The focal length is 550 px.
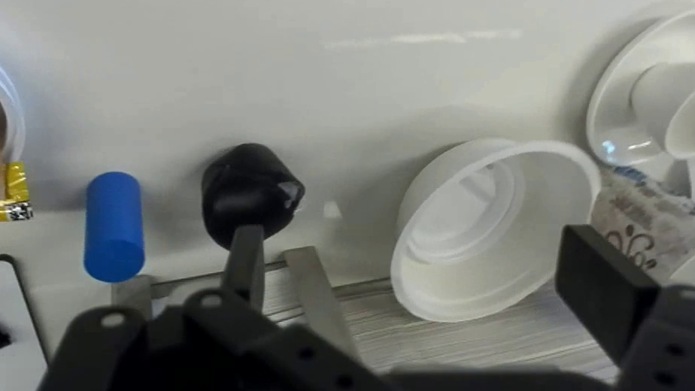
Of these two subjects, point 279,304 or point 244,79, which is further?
point 279,304

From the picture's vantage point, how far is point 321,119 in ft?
1.101

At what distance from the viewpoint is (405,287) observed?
1.218 feet

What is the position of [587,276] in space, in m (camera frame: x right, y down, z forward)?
(0.062, 0.021, 0.149)

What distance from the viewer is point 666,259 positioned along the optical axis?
0.360 metres

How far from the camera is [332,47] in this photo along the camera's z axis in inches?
12.21

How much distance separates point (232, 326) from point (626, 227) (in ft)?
1.153

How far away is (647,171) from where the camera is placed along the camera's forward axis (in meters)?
0.451

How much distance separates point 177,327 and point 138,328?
0.035 ft

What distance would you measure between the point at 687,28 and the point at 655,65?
0.029 metres

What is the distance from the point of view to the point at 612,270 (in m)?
0.137

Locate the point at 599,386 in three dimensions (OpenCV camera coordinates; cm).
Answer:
(4.1, 3.2, 9.6)

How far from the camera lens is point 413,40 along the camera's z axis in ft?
1.068

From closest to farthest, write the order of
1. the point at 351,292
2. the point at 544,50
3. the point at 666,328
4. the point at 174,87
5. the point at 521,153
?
the point at 666,328
the point at 174,87
the point at 521,153
the point at 544,50
the point at 351,292

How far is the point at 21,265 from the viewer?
0.324 metres

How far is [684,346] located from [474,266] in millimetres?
327

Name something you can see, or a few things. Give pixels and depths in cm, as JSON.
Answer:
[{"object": "yellow packet", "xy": [17, 181], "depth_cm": 26.9}]

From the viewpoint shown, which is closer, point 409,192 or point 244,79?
point 244,79
